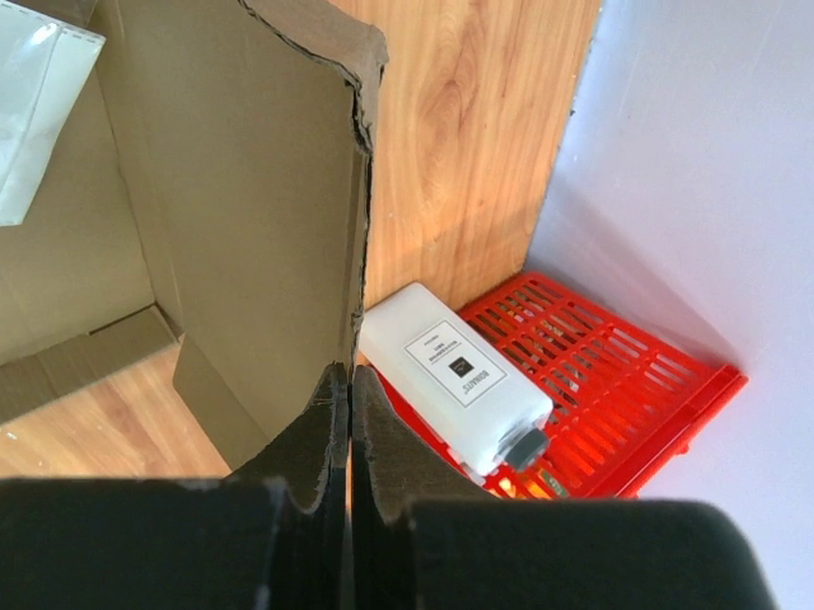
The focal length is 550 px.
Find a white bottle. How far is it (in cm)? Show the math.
Location: (473, 397)
Endpoints: (379, 304), (534, 460)
Apparent span = √((534 − 379)² + (460 − 304)²) = 220 px
True span ≈ 17.8 cm
Depth = focal length × true span ÷ apparent span = 550 × 17.8 ÷ 220 = 44.5 cm
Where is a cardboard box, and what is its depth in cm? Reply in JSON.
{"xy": [196, 223], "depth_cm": 20.9}
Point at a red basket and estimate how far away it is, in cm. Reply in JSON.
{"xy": [639, 397], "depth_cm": 50.3}
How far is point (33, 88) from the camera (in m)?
0.195
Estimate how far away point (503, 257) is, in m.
0.590
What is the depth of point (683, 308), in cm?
52.5
